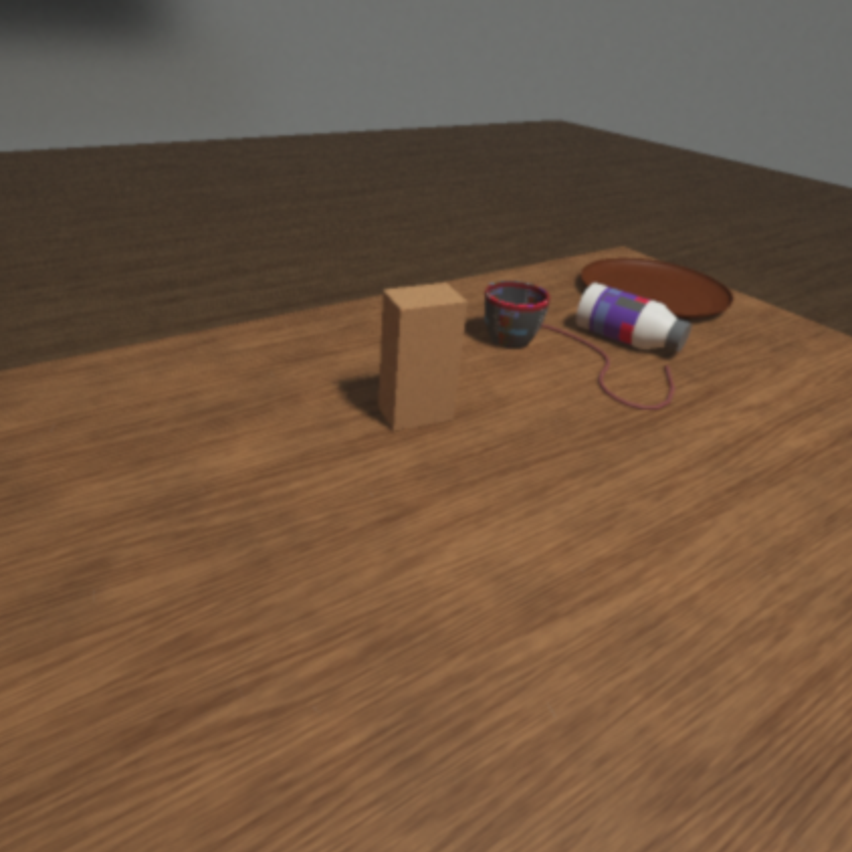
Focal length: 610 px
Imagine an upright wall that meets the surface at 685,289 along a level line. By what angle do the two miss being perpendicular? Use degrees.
2
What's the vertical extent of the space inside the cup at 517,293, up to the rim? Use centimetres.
4.4
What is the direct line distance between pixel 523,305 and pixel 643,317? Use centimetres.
12.5
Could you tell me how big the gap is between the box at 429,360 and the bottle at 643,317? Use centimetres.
21.1
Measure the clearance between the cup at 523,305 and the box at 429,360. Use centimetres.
11.1
